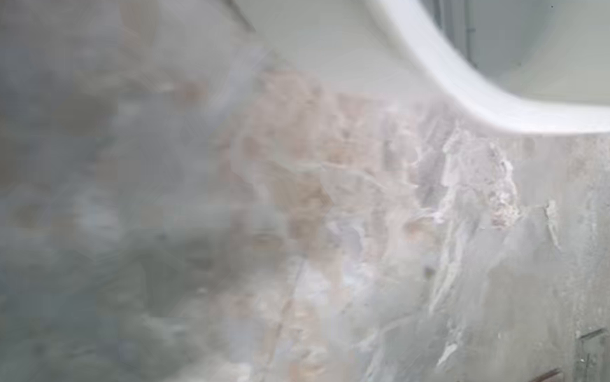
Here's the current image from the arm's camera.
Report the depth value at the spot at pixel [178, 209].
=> The camera is 5 inches from the spot at pixel [178, 209].
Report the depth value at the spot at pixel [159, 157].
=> The camera is 5 inches from the spot at pixel [159, 157].
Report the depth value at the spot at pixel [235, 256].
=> The camera is 5 inches from the spot at pixel [235, 256].
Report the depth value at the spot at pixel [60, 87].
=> The camera is 4 inches from the spot at pixel [60, 87].
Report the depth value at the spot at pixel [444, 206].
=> The camera is 6 inches from the spot at pixel [444, 206].
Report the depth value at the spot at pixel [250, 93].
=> The camera is 5 inches from the spot at pixel [250, 93].
